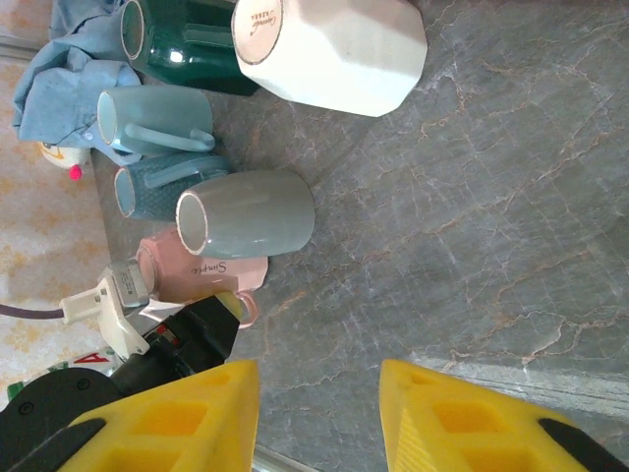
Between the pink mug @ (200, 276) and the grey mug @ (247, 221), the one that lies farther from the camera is the pink mug.
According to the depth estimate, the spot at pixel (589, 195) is 8.1 inches from the camera.
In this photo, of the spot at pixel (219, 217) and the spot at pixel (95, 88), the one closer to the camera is the spot at pixel (219, 217).
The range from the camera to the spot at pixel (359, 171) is 12.3 inches.
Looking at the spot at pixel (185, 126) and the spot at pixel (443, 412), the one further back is the spot at pixel (185, 126).
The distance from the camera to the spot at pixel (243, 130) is 16.2 inches.
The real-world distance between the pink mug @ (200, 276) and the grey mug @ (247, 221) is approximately 3.4 inches.
